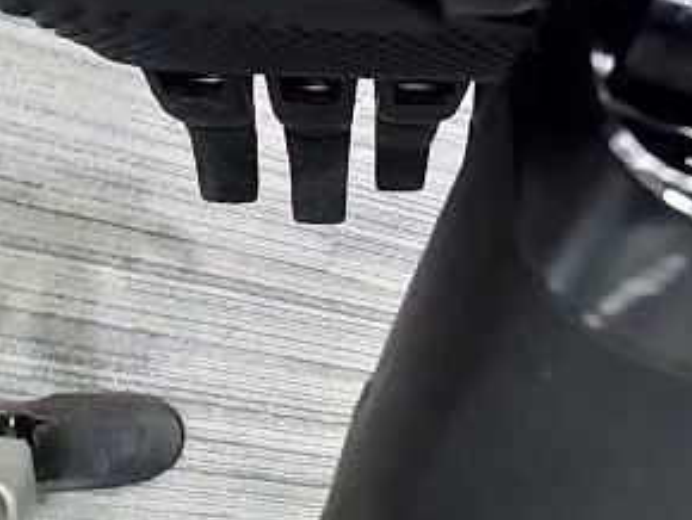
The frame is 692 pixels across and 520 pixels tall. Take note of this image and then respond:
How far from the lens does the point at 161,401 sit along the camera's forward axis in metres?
0.564

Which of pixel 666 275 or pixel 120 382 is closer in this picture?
pixel 666 275

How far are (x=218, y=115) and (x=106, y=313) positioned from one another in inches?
18.29

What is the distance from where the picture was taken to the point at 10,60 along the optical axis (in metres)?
0.551

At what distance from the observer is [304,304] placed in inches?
24.20

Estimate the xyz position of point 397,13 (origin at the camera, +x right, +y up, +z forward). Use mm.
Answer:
(5, 23, 67)

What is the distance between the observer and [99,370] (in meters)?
0.557

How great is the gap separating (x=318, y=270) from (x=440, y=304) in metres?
0.533

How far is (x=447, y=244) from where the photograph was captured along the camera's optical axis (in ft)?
0.296

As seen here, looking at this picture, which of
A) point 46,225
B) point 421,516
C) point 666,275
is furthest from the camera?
point 46,225

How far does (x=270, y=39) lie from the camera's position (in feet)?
0.253

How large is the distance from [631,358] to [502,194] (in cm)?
2.1

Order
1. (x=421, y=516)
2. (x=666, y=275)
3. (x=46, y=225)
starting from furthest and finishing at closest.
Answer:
(x=46, y=225)
(x=421, y=516)
(x=666, y=275)

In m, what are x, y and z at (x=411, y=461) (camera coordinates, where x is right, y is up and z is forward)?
(0.009, -0.025, 0.094)

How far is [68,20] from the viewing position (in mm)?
78

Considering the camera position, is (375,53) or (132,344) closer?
(375,53)

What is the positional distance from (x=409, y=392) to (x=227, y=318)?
0.508 m

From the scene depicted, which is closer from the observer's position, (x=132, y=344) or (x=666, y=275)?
(x=666, y=275)

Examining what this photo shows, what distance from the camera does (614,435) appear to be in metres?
0.075

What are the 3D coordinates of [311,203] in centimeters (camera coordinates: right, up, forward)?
(-0.8, 1.5, 18.6)

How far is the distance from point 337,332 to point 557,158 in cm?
55.9

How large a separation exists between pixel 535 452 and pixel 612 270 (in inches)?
0.93

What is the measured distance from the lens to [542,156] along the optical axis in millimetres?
72
